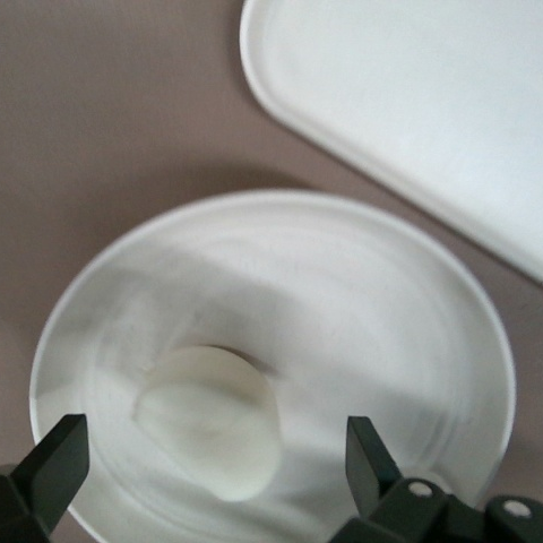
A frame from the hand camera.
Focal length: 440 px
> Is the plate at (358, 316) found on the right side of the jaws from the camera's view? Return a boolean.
True
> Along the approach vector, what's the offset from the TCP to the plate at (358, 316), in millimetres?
40
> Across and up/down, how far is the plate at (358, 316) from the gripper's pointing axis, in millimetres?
right: 62; up: 41
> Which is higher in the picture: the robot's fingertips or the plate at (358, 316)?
The plate at (358, 316)
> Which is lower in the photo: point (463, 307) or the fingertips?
The fingertips
